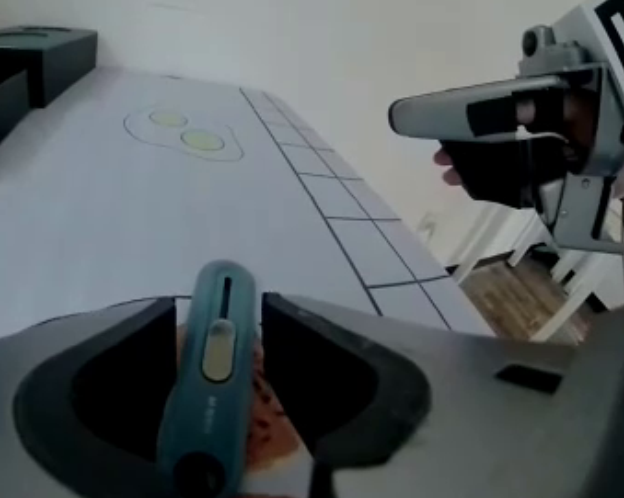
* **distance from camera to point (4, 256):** 3 inches.
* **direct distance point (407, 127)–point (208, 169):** 6 inches.
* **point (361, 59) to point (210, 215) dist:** 21 inches.
